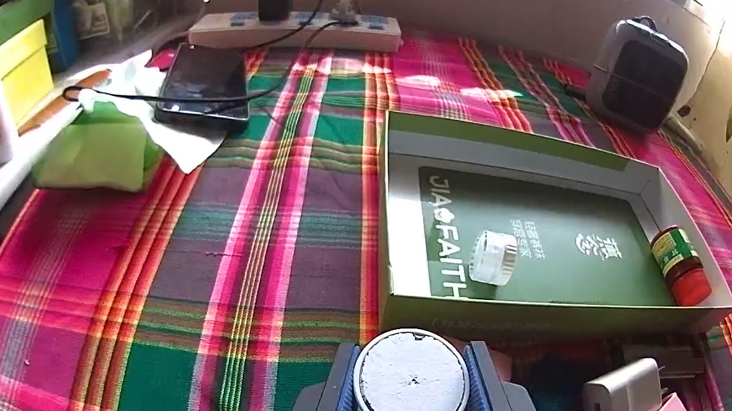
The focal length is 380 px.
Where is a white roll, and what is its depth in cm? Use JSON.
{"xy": [494, 256], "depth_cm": 18.9}
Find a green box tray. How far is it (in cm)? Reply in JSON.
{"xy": [534, 313], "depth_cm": 16.5}
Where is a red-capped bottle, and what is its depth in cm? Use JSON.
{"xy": [680, 263], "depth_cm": 22.2}
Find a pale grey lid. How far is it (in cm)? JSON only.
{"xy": [413, 384], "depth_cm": 10.6}
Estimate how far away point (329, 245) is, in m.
0.207
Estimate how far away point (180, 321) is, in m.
0.161
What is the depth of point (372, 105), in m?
0.305
